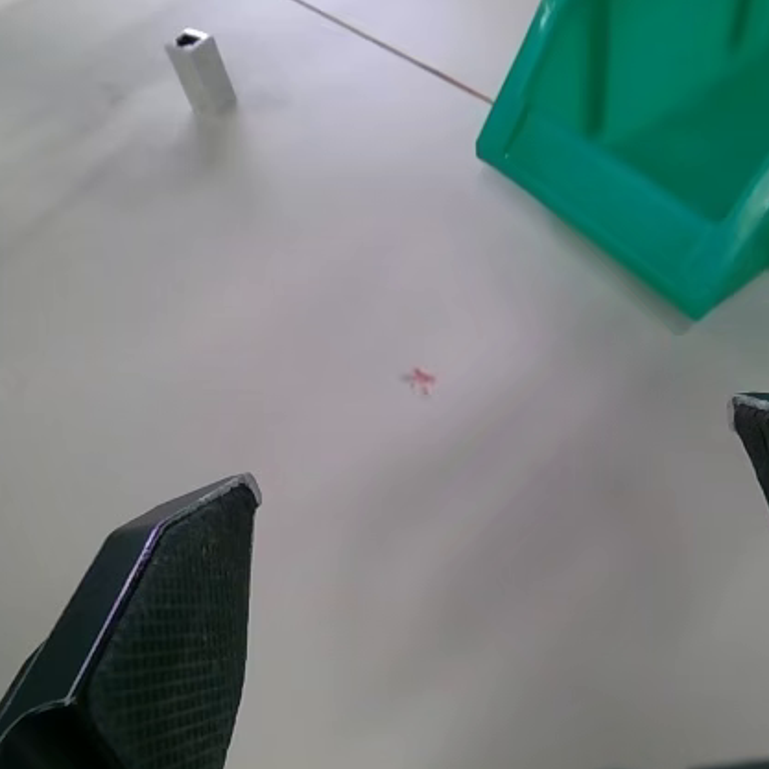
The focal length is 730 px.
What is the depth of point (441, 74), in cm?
36.7
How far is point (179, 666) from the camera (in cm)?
7.4
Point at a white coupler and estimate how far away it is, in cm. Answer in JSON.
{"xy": [198, 69], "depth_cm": 35.3}
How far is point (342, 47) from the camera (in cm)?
38.7
